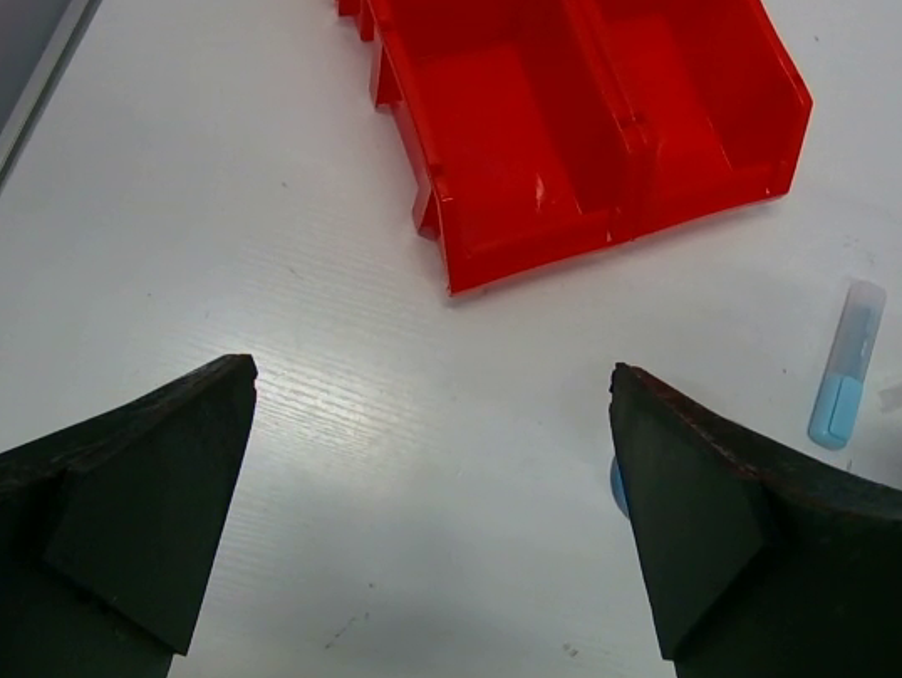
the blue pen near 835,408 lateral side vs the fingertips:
right
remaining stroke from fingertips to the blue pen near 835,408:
13 cm
